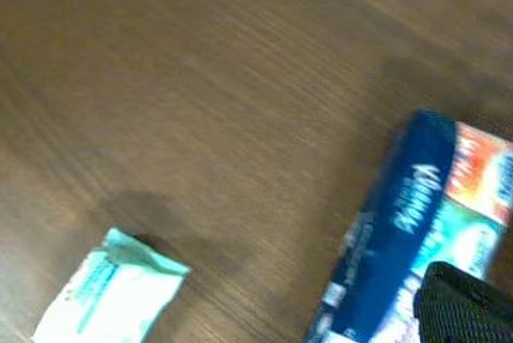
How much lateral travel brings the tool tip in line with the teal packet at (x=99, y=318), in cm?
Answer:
Left by 6.2 centimetres
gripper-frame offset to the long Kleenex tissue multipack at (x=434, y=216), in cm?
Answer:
Right by 14.5 centimetres / down by 9.7 centimetres / forward by 15.3 centimetres
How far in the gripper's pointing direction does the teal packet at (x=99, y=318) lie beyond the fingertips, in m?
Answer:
0.141 metres
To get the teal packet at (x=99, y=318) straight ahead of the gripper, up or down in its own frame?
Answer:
Down
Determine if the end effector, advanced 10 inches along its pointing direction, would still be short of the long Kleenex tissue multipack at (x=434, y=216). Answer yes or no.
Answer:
No
